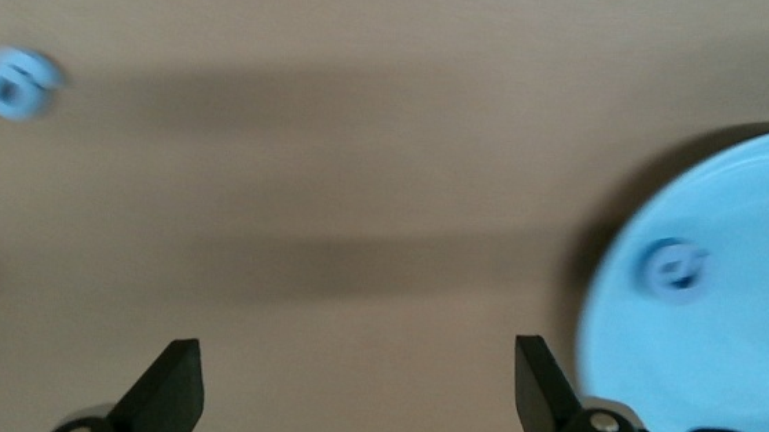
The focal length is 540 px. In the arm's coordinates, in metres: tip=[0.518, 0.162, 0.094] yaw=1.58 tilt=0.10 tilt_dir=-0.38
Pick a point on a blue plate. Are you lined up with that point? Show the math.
Blue plate: at (707, 316)
Going straight down, the gripper lands at: (376, 233)
Gap right in the image ≈ 0.165 m
Gap up in the image ≈ -0.045 m
Image right, in the arm's axes = (cos(yaw), sin(yaw)) = (cos(1.58), sin(1.58)) = (-0.009, 1.000)
Image up, in the arm's axes = (-sin(yaw), cos(yaw)) = (-1.000, -0.009)
Move = gap right × image right + gap up × image up = 0.165 × (-0.009, 1.000) + (-0.045) × (-1.000, -0.009) = (0.044, 0.165) m
New position = tip + move = (0.518, 0.162) + (0.044, 0.165) = (0.562, 0.327) m
Distance to move = √(0.044² + 0.165²) = 0.171 m
Lined up (within 0.02 m)? 0.171 ≥ 0.02, so no
